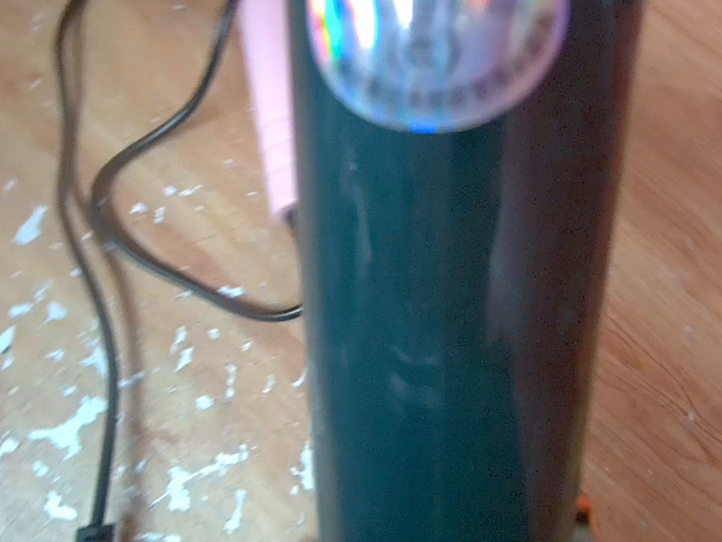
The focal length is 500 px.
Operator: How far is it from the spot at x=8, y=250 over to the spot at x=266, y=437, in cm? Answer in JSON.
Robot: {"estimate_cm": 15.2}
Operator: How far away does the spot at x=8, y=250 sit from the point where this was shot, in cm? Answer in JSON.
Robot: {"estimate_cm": 27.2}
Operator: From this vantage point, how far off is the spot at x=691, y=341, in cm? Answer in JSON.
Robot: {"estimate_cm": 24.7}
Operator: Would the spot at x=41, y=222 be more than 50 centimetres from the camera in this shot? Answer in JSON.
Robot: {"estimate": false}
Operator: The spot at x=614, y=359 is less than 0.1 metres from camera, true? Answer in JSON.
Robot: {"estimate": false}
